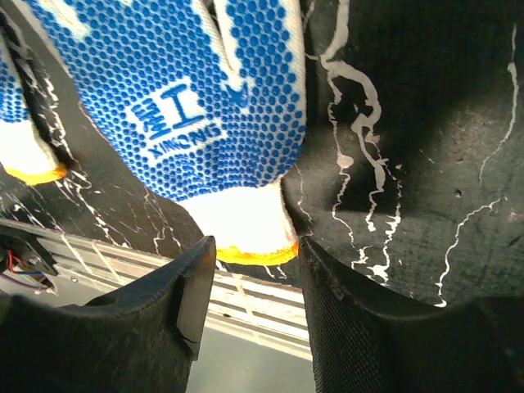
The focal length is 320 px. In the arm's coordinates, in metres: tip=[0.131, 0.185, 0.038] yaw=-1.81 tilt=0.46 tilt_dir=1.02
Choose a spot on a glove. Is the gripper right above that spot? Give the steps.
Glove: at (193, 93)
Going straight down, the gripper lands at: (276, 212)
Error right in the image ≈ -0.041 m
Error up in the image ≈ 0.056 m
Image right, in the arm's axes = (cos(yaw), sin(yaw)) = (cos(-1.81), sin(-1.81)) = (-0.237, -0.972)
Image up, in the arm's axes = (-sin(yaw), cos(yaw)) = (0.972, -0.237)
Move = error right × image right + error up × image up = -0.041 × (-0.237, -0.972) + 0.056 × (0.972, -0.237) = (0.064, 0.027) m
Goal = tip + move = (0.131, 0.185) + (0.064, 0.027) = (0.195, 0.212) m
Distance to move = √(0.064² + 0.027²) = 0.069 m
Lined up (within 0.02 m)? 0.069 ≥ 0.02, so no
